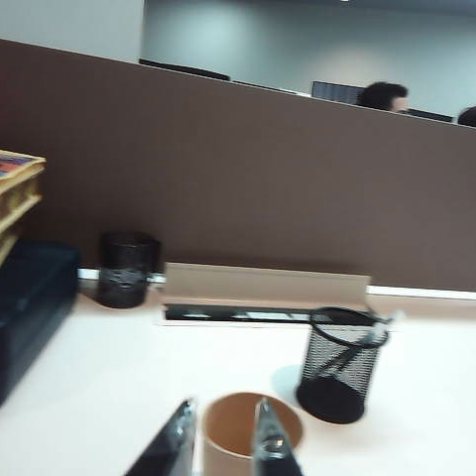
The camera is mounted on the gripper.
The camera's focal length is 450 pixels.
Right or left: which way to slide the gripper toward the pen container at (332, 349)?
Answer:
right
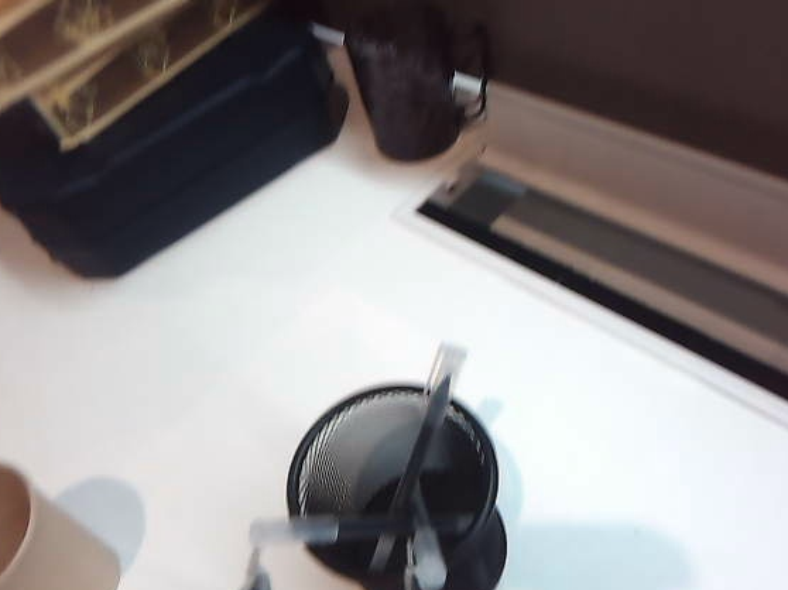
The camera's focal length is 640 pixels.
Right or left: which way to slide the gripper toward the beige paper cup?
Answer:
left
